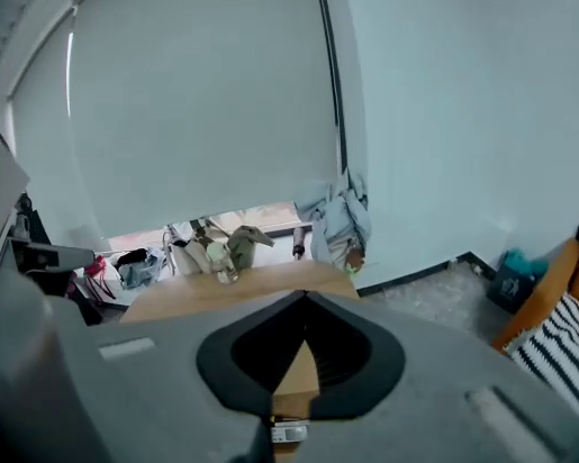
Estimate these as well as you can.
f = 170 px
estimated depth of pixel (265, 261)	90.4cm
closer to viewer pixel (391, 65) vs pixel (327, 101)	Pixel (391, 65)
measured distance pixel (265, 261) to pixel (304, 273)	28.1cm
